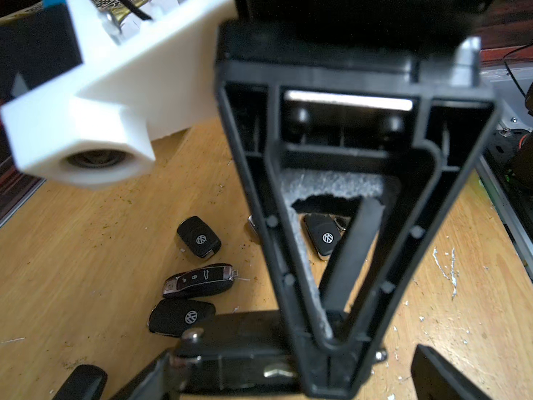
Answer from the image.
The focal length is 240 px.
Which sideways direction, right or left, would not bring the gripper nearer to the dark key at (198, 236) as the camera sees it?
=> right
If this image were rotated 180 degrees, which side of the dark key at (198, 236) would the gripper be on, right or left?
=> left
